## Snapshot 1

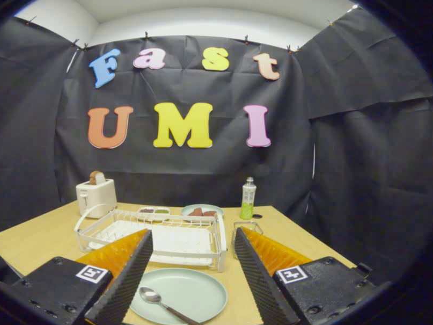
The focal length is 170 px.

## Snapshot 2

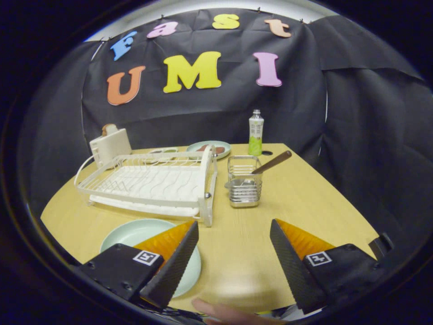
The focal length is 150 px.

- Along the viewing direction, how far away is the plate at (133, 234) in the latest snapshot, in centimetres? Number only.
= 23.5
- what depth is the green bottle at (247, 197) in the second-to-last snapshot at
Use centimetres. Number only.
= 76.0
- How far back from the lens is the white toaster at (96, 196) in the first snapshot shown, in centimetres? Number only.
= 57.3
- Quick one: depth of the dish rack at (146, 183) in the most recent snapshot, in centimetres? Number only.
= 43.4
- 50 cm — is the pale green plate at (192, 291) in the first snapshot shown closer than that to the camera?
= Yes.
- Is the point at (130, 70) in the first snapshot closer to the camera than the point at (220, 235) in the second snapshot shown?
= No.
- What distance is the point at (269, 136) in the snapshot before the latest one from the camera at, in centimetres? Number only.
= 107.5
